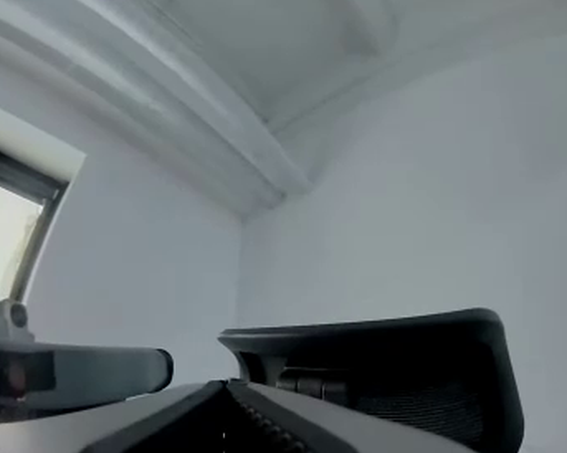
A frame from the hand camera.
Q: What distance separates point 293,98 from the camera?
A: 2.34 metres
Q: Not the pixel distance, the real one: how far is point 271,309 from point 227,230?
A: 0.59 metres
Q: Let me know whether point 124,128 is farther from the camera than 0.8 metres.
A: Yes
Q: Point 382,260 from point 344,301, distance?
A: 0.27 metres
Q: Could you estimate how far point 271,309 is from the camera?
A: 1.35 metres
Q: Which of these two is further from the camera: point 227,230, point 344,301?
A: Point 227,230
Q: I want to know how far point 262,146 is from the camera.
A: 1.29 metres
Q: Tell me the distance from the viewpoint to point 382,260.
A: 1.20 metres
